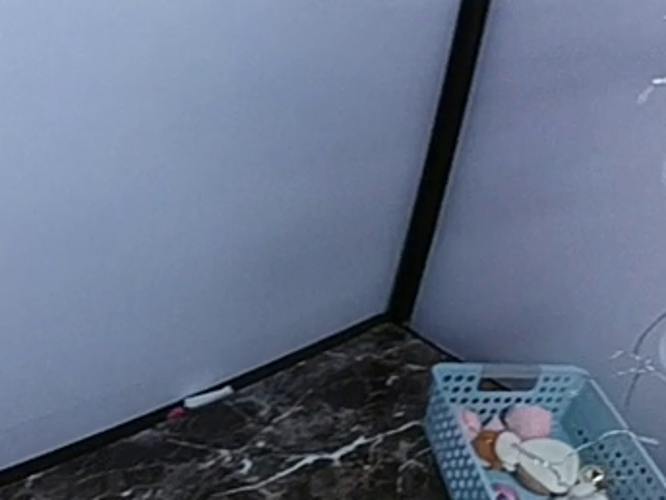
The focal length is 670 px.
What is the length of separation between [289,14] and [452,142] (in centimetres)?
36.6

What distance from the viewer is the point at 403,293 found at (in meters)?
1.02

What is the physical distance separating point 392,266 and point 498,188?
0.20 meters

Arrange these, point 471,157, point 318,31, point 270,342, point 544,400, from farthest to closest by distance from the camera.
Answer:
point 471,157 > point 270,342 > point 544,400 > point 318,31

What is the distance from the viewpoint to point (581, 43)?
2.528ft

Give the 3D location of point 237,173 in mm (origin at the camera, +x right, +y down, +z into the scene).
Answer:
(-98, -78, 672)

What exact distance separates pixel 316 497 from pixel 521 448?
0.24 meters

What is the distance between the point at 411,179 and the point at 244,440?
0.44 m

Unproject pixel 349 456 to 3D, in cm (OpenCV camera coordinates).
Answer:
(1.8, 22.3, 69.7)

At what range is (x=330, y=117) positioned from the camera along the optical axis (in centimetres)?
74.4

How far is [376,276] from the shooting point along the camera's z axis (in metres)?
0.98

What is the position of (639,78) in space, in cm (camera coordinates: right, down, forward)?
(37.4, -20.5, 72.9)

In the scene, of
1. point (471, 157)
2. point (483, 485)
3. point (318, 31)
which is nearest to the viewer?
point (483, 485)

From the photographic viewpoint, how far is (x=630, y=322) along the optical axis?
80.3 cm

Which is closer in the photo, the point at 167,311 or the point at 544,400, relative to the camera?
the point at 167,311

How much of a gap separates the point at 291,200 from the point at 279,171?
0.160ft

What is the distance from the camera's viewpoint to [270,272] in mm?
780

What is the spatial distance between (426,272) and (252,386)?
360mm

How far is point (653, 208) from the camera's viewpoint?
753mm

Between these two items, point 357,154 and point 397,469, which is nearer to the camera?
point 397,469

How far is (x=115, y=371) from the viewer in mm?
657

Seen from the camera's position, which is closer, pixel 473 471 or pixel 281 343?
pixel 473 471

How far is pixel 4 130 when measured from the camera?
0.46m
